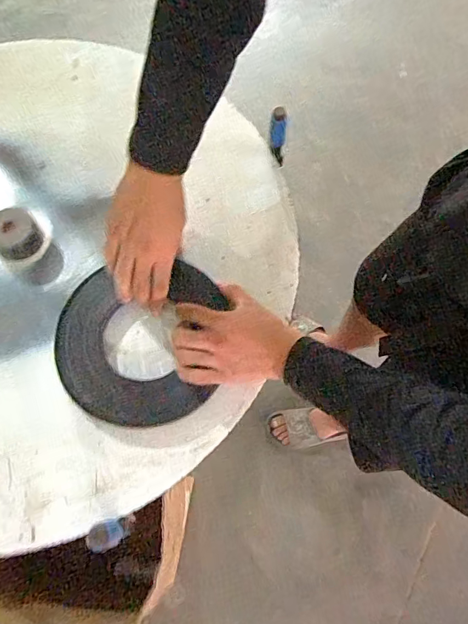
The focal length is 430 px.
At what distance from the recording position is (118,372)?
54.8 centimetres

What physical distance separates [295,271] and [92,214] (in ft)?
1.018

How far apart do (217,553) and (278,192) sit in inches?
46.26

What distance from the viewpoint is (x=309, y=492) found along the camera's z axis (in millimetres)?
1448

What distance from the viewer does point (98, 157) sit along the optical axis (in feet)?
2.221

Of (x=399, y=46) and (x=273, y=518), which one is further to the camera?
(x=399, y=46)

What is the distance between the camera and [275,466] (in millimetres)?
1482

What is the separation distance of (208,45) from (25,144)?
16.06 inches

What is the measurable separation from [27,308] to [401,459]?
49.6cm

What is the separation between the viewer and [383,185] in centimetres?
174.1

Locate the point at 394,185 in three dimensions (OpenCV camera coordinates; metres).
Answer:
(0.640, -0.507, 1.735)

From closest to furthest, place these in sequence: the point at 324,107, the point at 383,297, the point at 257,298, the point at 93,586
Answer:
the point at 257,298 → the point at 383,297 → the point at 93,586 → the point at 324,107

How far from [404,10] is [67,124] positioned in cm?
182.3

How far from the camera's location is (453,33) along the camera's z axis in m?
1.918

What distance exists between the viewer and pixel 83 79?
2.424 ft

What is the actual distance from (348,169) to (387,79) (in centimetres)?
51.0

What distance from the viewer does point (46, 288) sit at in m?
0.599

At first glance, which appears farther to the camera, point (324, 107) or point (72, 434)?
point (324, 107)

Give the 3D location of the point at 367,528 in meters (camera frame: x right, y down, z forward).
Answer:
(0.425, 0.688, 1.379)

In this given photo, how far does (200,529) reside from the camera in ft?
4.544

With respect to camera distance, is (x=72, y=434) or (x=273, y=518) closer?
(x=72, y=434)

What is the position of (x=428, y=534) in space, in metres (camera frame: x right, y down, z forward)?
(0.608, 0.695, 1.359)

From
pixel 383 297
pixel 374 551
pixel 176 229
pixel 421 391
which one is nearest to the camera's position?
pixel 421 391
